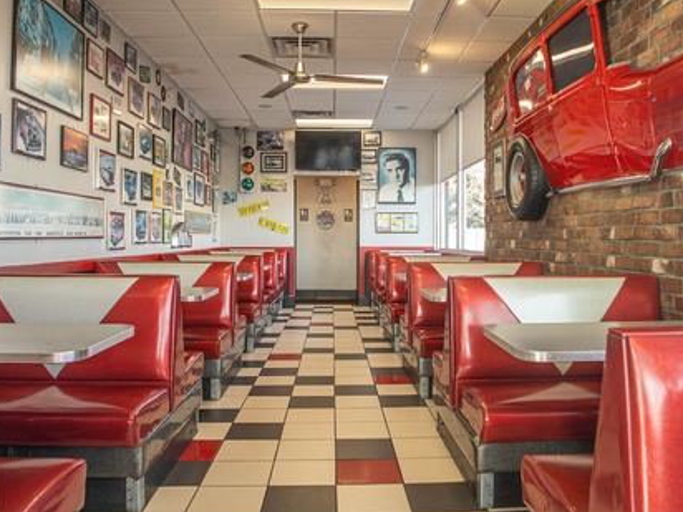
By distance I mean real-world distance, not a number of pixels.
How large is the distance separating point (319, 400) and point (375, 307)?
438cm

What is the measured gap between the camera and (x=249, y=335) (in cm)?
558

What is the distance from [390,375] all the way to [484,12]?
3.19m

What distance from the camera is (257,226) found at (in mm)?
9609

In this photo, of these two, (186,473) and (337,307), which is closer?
(186,473)

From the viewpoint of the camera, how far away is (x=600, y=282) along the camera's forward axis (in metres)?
2.75

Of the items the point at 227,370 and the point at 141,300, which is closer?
the point at 141,300

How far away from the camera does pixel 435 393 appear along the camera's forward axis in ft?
11.9

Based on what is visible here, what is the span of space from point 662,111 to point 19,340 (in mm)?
3007

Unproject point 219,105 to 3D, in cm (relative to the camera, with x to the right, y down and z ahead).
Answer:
(-172, -216, 780)

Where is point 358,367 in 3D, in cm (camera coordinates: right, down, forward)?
(17, 99, 491)

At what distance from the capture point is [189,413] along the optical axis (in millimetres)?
3096

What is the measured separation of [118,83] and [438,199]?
5.89 m

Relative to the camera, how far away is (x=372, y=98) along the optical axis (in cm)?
747

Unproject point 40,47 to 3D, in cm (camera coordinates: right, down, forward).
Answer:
(-202, -141, 372)

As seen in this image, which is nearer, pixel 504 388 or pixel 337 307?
pixel 504 388

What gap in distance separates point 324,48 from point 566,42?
2579 mm

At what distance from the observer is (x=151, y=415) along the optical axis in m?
2.43

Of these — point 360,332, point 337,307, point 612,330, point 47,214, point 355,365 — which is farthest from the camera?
point 337,307

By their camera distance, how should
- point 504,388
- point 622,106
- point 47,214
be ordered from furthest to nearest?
point 47,214, point 622,106, point 504,388

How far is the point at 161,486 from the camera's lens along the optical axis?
2625 millimetres

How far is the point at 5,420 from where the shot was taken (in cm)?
220

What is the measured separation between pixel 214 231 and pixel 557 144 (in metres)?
6.32
